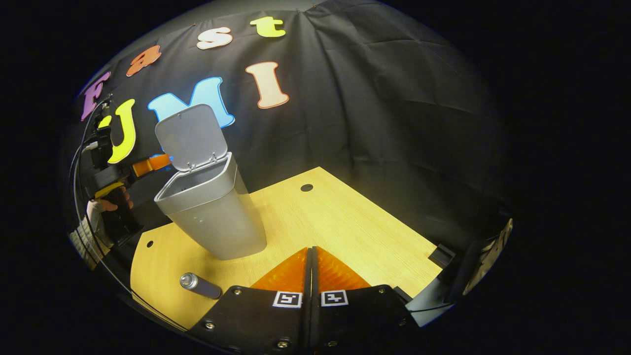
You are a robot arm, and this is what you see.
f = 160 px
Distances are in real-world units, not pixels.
What's the straight distance from the point at (215, 91) over to the point at (202, 199)? Answer: It comes to 554 mm.
Using depth, how far is the point at (341, 74) from the point at (340, 175)? Answer: 686 mm
Tell me: the point at (202, 199) or the point at (324, 270), which is nearer the camera? Answer: I'd say the point at (324, 270).
